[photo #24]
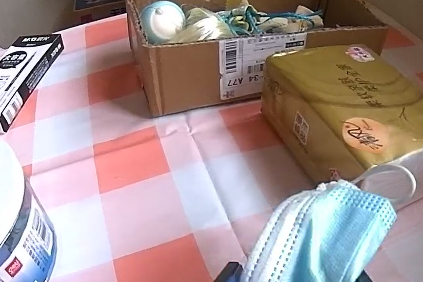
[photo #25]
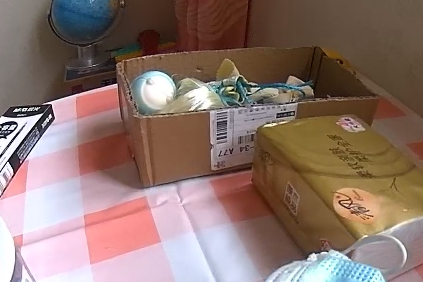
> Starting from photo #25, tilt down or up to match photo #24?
down
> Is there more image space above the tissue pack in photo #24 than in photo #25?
no
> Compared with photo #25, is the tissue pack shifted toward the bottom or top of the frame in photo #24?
top
